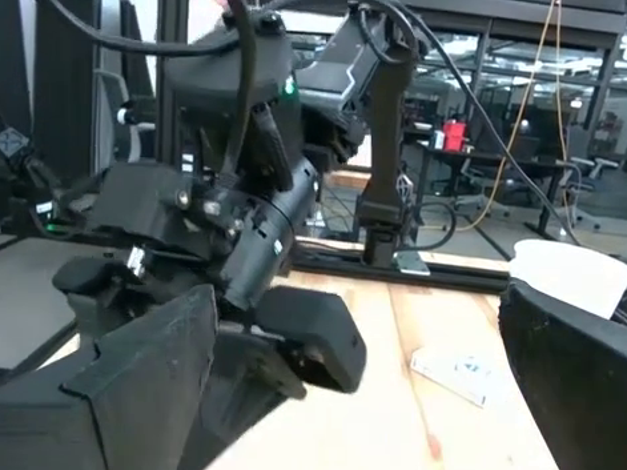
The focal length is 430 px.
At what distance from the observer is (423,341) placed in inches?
21.86

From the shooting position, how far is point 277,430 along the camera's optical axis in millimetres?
380

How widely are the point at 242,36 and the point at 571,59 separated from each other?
490.0 cm

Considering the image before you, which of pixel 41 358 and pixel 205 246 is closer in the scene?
pixel 205 246

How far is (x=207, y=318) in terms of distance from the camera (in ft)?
0.32

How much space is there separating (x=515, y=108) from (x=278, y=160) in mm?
4638

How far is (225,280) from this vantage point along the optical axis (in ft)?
0.68

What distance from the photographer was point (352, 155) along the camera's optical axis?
309 millimetres

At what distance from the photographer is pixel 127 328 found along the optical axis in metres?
0.08

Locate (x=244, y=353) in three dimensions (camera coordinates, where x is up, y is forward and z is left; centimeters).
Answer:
(-5.1, 18.8, 3.0)

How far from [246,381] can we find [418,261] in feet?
2.01

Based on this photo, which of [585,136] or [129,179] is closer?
[129,179]

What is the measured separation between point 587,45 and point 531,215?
5.619 feet

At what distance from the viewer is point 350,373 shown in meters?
0.20

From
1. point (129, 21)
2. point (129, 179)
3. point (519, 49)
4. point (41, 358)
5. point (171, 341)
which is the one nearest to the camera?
point (171, 341)

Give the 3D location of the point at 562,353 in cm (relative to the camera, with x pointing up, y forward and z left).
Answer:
(-2.2, 8.0, -4.7)

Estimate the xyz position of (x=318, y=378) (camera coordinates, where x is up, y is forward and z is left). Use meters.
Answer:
(-0.069, 0.208, -0.003)

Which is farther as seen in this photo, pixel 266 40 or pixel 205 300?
pixel 266 40

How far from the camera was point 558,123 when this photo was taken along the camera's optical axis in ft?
13.87

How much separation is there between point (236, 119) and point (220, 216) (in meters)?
0.05

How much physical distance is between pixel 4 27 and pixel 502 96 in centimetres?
414.9

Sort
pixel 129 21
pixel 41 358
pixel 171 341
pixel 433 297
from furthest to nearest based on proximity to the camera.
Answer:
pixel 129 21 → pixel 433 297 → pixel 41 358 → pixel 171 341

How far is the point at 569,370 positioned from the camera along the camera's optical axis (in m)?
0.08
